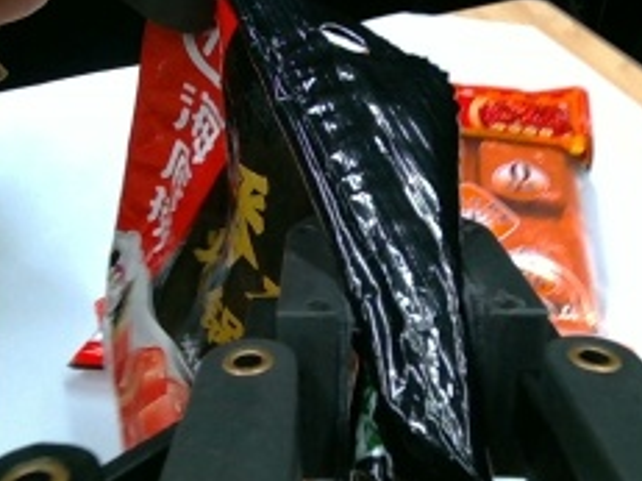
Let me know the depth of the pouch @ [373, 179].
Answer:
Close to 8.7 cm.
Let me know the depth of point [398, 376].
Answer:
Close to 7.5 cm.
Let me know the depth of point [507, 426].
Answer:
Close to 7.8 cm.
Let me know the depth of point [398, 207].
Answer:
Close to 8.6 cm.
Let me know the depth of point [243, 234].
Answer:
Close to 13.8 cm.
Let me know the depth of point [148, 468].
Answer:
Close to 6.6 cm.
Is point [184, 284] farther from the camera than point [493, 279], or is it the other way around?
Answer:
It would be point [184, 284].
Estimate, in the real 3D scene, the distance from the pouch @ [373, 179] to point [184, 284].
Answer:
About 11.0 cm apart.
